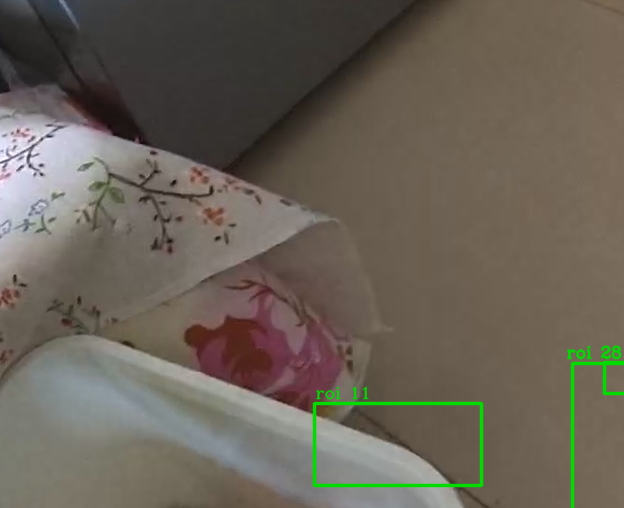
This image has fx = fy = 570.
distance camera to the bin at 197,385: 25.5 centimetres
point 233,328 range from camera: 32.2 centimetres
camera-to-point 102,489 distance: 33.5 centimetres
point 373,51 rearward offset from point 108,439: 43.9 centimetres
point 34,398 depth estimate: 27.3 centimetres
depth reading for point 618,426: 44.7 centimetres
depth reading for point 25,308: 25.2 centimetres
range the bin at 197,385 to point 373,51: 59.5 centimetres
